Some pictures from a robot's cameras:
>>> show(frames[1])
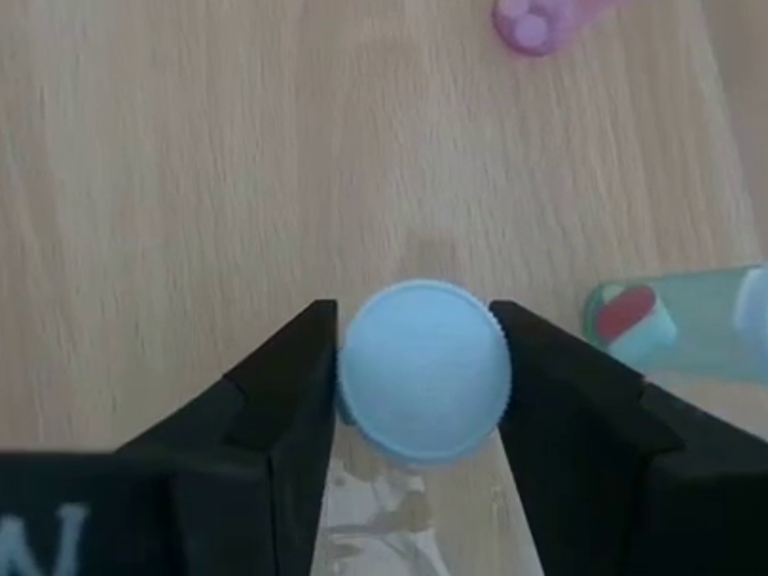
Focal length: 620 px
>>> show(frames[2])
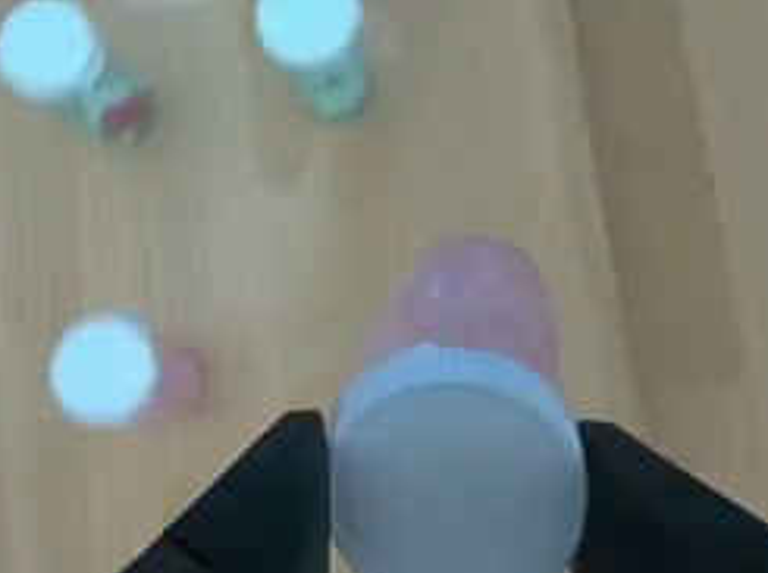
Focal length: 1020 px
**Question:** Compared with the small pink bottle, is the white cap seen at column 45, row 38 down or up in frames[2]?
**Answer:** up

